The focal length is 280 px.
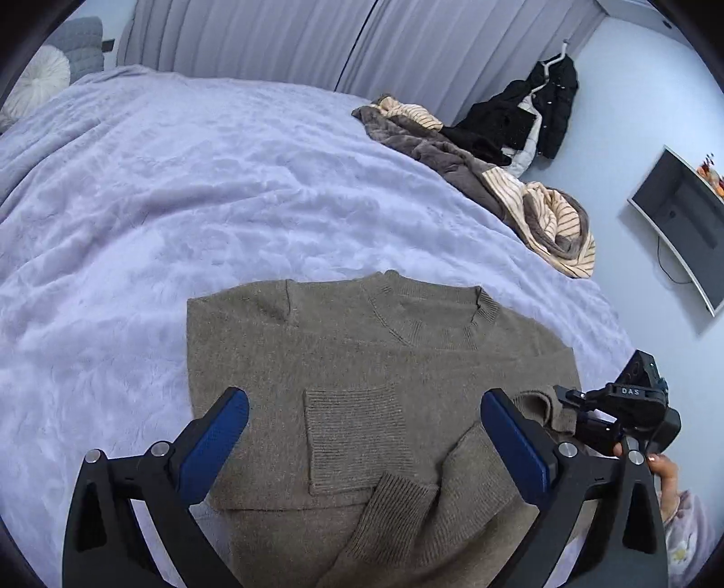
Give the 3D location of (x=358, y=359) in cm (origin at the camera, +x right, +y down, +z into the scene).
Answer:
(-0.5, 4.3, 23.3)

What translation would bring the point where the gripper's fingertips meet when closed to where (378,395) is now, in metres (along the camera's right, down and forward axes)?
(0.012, 0.035, 0.087)

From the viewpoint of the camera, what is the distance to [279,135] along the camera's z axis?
0.47 m

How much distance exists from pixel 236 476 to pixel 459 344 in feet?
0.80

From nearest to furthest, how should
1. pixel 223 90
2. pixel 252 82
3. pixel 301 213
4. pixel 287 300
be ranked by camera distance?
1. pixel 287 300
2. pixel 301 213
3. pixel 223 90
4. pixel 252 82

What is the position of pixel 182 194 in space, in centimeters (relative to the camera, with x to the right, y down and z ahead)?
(-22.6, -14.2, 27.2)

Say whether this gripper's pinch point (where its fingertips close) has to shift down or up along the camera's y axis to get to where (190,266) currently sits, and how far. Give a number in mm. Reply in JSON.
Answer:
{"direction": "up", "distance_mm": 75}

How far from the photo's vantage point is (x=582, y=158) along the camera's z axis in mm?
1148

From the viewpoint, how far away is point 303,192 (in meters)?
0.33

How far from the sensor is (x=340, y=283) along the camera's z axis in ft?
0.90

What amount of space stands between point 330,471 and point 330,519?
0.120 ft

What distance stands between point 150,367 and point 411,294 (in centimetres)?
26.5

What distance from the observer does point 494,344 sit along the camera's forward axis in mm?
304

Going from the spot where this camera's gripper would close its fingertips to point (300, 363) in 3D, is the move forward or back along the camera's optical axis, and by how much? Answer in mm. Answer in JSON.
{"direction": "forward", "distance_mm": 81}

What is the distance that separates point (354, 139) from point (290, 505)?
677 mm

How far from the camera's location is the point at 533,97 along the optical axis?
1.16 m

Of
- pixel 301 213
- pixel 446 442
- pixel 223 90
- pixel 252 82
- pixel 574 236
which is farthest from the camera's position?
pixel 252 82

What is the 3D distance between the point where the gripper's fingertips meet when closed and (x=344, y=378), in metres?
0.09

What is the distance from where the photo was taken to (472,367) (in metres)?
0.27

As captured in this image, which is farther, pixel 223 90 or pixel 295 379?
pixel 223 90

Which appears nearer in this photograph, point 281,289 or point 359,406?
point 359,406

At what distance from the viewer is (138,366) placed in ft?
0.53

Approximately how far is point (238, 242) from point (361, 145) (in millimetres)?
425

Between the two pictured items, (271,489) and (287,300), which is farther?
(287,300)

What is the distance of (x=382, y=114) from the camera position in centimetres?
76.7

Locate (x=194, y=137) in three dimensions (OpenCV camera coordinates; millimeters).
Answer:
(-334, -338, 399)

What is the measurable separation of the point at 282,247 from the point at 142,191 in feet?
0.72
